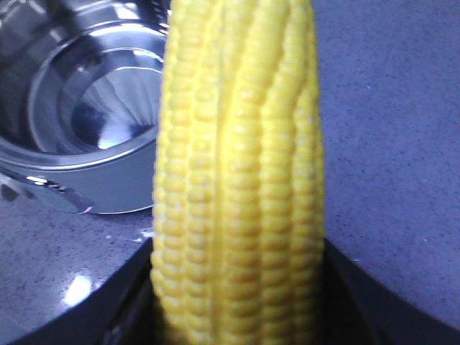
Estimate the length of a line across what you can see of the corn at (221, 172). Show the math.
True size ≈ 4.2 cm
Edge pixels: (155, 172), (322, 172)
Size in the image = 322 - 155 = 167 px
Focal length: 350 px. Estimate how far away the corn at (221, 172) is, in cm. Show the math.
Distance = focal length × true size / size in the image = 350 × 4.2 / 167 = 8.8 cm
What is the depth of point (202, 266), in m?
0.079
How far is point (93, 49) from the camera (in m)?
0.407
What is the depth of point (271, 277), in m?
0.083
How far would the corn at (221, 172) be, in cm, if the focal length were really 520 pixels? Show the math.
Distance = focal length × true size / size in the image = 520 × 4.2 / 167 = 13.1 cm
